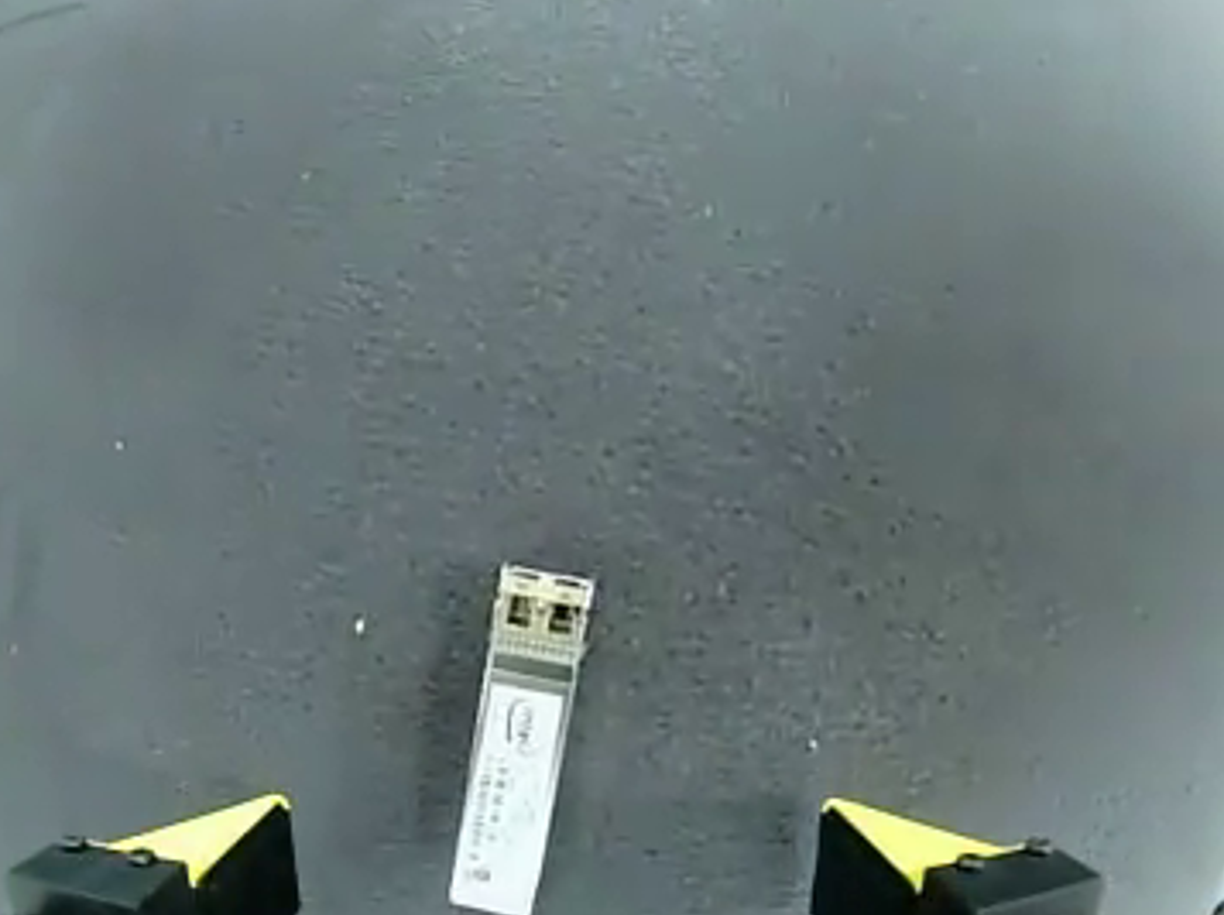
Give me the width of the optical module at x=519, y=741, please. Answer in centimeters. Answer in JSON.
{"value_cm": 1.4}

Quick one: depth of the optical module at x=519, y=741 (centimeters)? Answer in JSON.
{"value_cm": 10.4}

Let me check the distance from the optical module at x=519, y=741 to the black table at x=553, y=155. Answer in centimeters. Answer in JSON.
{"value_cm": 9.8}

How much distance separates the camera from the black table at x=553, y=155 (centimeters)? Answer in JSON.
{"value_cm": 11.4}

